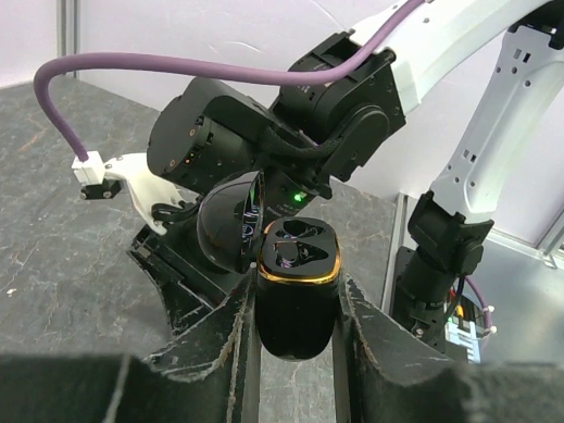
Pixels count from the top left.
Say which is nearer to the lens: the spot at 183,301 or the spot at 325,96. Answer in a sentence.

That would be the spot at 325,96.

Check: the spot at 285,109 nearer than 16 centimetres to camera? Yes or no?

no

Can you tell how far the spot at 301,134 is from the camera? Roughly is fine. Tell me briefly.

Somewhere near 29 centimetres.

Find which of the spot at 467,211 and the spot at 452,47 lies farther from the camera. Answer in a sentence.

It would be the spot at 467,211.

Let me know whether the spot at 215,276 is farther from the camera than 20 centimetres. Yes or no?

yes

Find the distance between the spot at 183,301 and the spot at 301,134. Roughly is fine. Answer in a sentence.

I'd say 18 centimetres.

